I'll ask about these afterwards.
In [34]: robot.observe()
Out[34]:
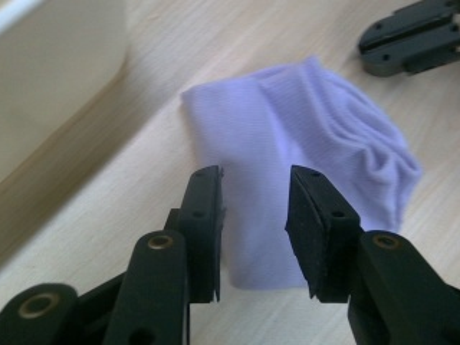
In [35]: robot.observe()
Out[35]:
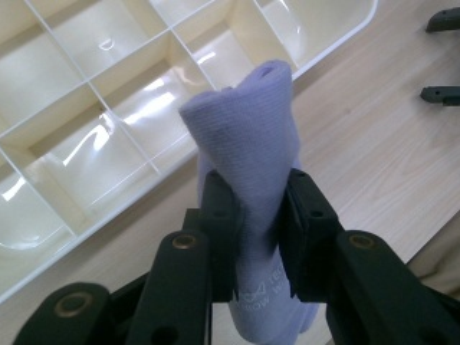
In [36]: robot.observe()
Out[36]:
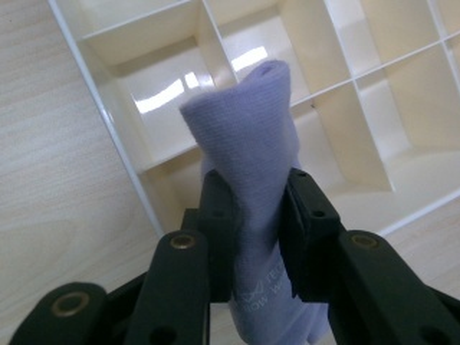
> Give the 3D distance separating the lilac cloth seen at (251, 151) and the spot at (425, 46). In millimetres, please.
157
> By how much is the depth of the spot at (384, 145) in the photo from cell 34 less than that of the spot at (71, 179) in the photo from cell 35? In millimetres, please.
92
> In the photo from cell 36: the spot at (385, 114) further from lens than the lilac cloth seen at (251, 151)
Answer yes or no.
yes
